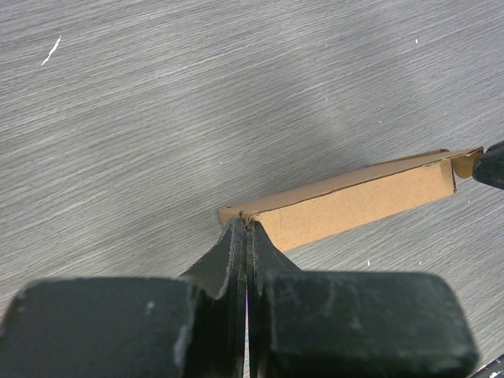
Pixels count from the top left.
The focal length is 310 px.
Does the end effector have to travel left to line up with the box at (298, 216)?

no

